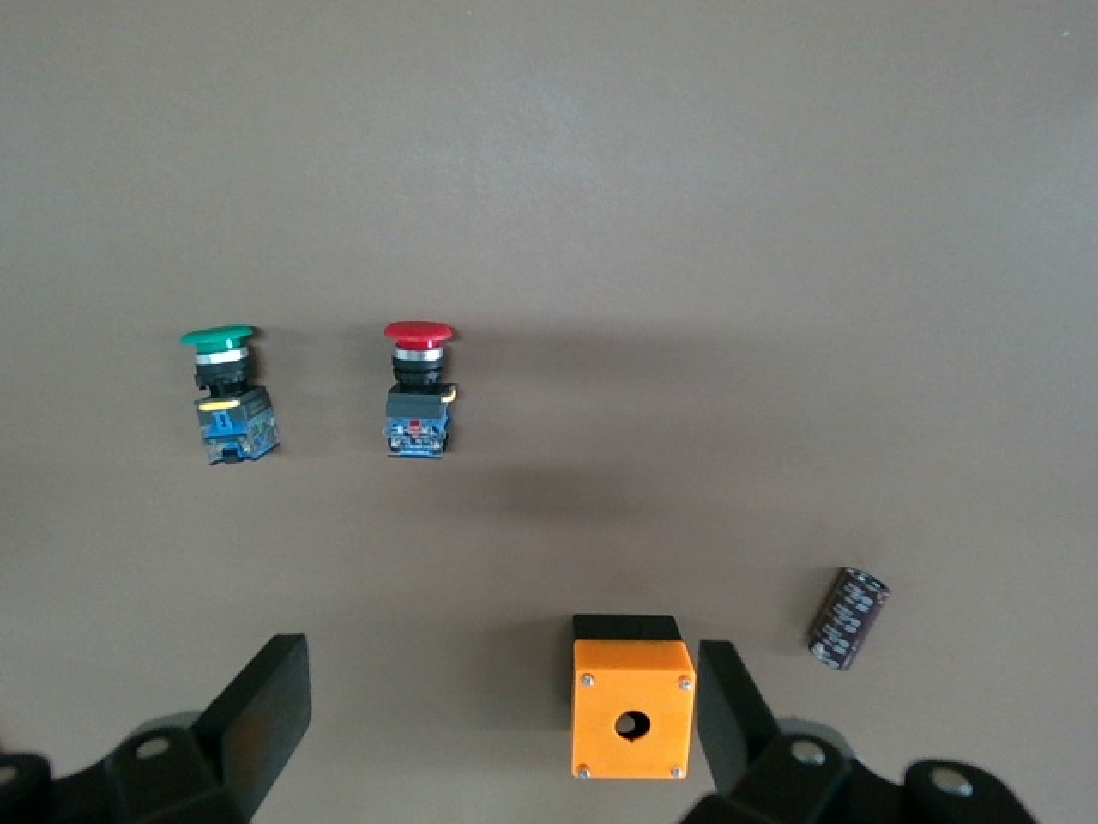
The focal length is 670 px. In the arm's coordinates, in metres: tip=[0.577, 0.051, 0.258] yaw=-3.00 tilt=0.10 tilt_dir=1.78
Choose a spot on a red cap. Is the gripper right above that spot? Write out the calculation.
Red cap: at (417, 335)
Going straight down, the gripper lands at: (529, 422)
Error right in the image ≈ -0.061 m
Error up in the image ≈ 0.058 m
Image right, in the arm's axes = (cos(yaw), sin(yaw)) = (cos(-3.00), sin(-3.00)) = (-0.990, -0.141)
Image up, in the arm's axes = (-sin(yaw), cos(yaw)) = (0.141, -0.990)
Move = error right × image right + error up × image up = -0.061 × (-0.990, -0.141) + 0.058 × (0.141, -0.990) = (0.069, -0.049) m
Target = tip + move = (0.577, 0.051) + (0.069, -0.049) = (0.646, 0.002) m
Distance to move = √(0.069² + (-0.049)²) = 0.085 m
Lined up (within 0.02 m)? 0.085 ≥ 0.02, so no
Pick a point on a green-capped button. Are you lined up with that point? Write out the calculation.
Green-capped button: at (218, 339)
Going straight down, the gripper lands at: (529, 422)
Error right in the image ≈ -0.174 m
Error up in the image ≈ 0.058 m
Image right, in the arm's axes = (cos(yaw), sin(yaw)) = (cos(-3.00), sin(-3.00)) = (-0.990, -0.141)
Image up, in the arm's axes = (-sin(yaw), cos(yaw)) = (0.141, -0.990)
Move = error right × image right + error up × image up = -0.174 × (-0.990, -0.141) + 0.058 × (0.141, -0.990) = (0.180, -0.033) m
Target = tip + move = (0.577, 0.051) + (0.180, -0.033) = (0.757, 0.018) m
Distance to move = √(0.180² + (-0.033)²) = 0.183 m
Lined up (within 0.02 m)? 0.183 ≥ 0.02, so no
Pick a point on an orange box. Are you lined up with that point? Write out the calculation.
Orange box: at (630, 685)
Going straight down, the gripper lands at: (529, 422)
Error right in the image ≈ 0.059 m
Error up in the image ≈ -0.150 m
Image right, in the arm's axes = (cos(yaw), sin(yaw)) = (cos(-3.00), sin(-3.00)) = (-0.990, -0.141)
Image up, in the arm's axes = (-sin(yaw), cos(yaw)) = (0.141, -0.990)
Move = error right × image right + error up × image up = 0.059 × (-0.990, -0.141) + (-0.150) × (0.141, -0.990) = (-0.080, 0.140) m
Target = tip + move = (0.577, 0.051) + (-0.080, 0.140) = (0.497, 0.191) m
Distance to move = √((-0.080)² + 0.140²) = 0.161 m
Lined up (within 0.02 m)? 0.161 ≥ 0.02, so no
